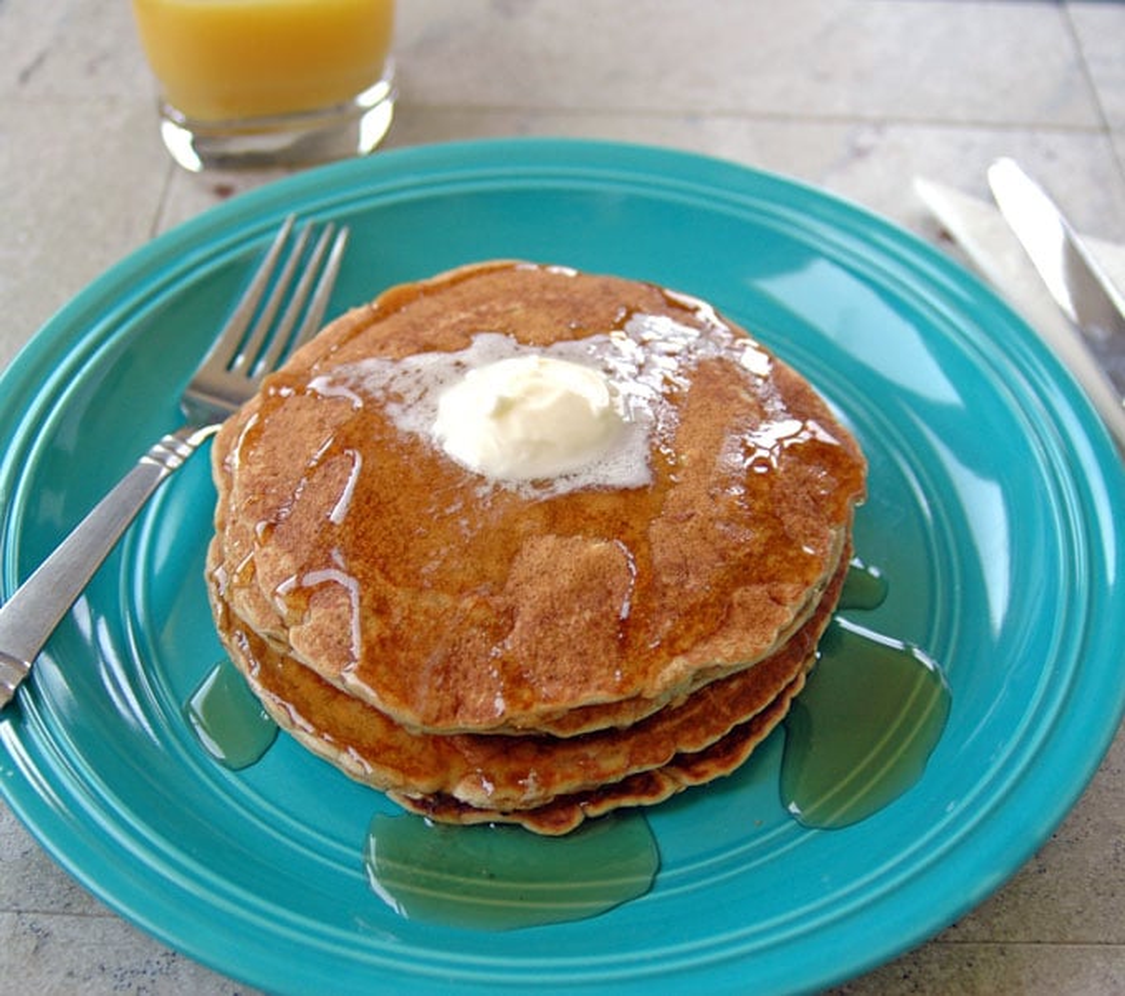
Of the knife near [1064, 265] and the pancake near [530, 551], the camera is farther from the knife.
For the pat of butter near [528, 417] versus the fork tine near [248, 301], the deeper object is the fork tine.
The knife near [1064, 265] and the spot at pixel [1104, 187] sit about 10.7 cm from each other.
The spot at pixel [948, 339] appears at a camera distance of 48.4 cm.
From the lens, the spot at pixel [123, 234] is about 56.9 cm away.
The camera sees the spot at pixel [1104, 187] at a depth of 60.0 cm.
